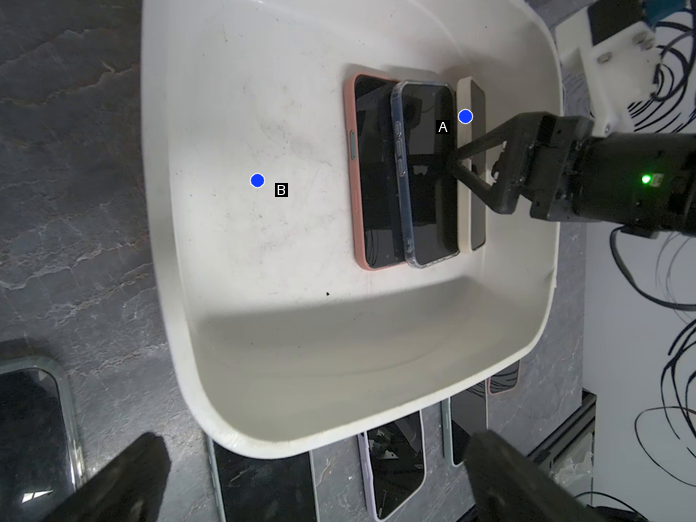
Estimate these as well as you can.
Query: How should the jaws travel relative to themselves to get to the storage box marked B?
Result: left by 41mm; up by 34mm; forward by 161mm
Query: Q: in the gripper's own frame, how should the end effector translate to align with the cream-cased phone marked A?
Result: right by 135mm; up by 67mm
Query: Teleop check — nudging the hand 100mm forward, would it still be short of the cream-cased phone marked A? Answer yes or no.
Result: yes
